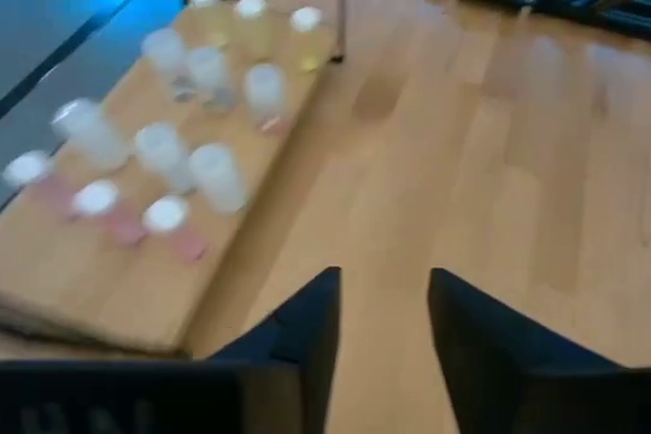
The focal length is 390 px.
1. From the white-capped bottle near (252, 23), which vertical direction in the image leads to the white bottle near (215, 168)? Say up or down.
Down
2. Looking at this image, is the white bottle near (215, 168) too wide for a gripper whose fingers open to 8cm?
No
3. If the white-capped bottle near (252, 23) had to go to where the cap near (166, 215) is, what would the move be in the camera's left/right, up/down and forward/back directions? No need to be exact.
3cm to the left, 20cm down, 12cm back
